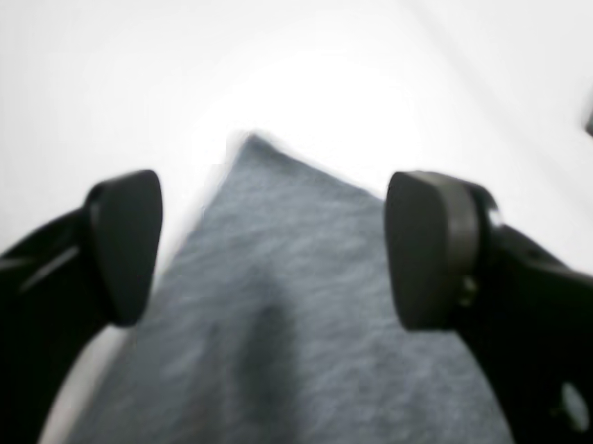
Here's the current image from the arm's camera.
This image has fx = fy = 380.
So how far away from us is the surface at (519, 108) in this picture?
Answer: 10.4 inches.
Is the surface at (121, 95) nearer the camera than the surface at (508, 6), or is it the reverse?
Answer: The surface at (121, 95).
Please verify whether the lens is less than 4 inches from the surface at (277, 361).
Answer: No.
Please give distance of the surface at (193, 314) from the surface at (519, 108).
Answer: 9.9 inches.
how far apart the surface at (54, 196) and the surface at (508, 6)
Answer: 13.3 inches.
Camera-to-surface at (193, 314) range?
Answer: 7.2 inches.
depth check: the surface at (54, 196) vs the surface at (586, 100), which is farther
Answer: The surface at (586, 100).
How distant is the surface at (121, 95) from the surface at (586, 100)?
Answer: 12.6 inches.
